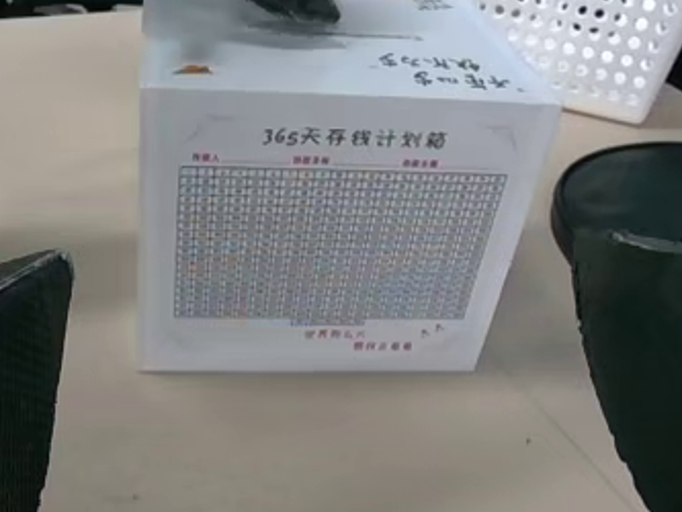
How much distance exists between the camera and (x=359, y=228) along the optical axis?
1.159 ft

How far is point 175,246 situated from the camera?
13.52 inches

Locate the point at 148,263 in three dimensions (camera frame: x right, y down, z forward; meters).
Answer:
(-0.083, 0.003, 0.345)

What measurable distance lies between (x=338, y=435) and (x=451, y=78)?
0.160 metres

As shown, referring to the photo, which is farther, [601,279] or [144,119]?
[144,119]

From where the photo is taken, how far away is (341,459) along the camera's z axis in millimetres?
348

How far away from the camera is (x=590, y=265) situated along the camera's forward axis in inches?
4.14

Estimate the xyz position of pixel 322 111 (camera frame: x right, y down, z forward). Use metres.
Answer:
(-0.008, -0.057, 0.323)

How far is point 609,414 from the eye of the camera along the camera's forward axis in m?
0.098

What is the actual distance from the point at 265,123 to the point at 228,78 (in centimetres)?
2.3

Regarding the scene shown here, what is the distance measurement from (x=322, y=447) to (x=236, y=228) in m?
0.101

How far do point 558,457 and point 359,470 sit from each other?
0.090m

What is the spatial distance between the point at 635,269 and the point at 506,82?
26.4 centimetres

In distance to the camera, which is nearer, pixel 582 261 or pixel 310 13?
pixel 582 261

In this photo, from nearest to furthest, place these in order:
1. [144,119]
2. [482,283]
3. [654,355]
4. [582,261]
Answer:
[654,355], [582,261], [144,119], [482,283]

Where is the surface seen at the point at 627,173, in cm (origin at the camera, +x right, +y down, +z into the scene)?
(18.3, -5.4, 54.5)

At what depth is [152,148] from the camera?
32.0 cm

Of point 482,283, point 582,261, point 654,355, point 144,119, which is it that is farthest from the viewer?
point 482,283

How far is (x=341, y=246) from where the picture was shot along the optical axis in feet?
1.169

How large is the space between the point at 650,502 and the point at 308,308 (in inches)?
11.21

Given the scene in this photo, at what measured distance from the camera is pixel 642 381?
9.1 cm

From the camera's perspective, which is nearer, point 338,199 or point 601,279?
point 601,279

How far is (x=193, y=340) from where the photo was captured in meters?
0.368
